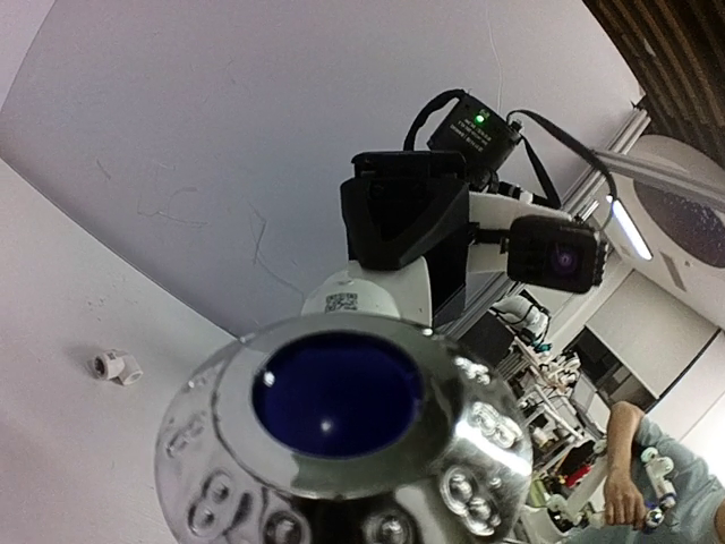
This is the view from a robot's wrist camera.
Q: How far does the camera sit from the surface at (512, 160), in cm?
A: 65.5 centimetres.
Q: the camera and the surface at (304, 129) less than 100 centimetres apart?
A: Yes.
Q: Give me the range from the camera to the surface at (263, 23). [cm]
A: Around 54.0 centimetres.
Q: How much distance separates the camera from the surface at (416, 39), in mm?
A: It's about 567 millimetres away.
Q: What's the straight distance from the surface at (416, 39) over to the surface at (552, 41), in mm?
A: That's roughly 268 millimetres.
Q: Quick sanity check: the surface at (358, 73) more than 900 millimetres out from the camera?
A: No.
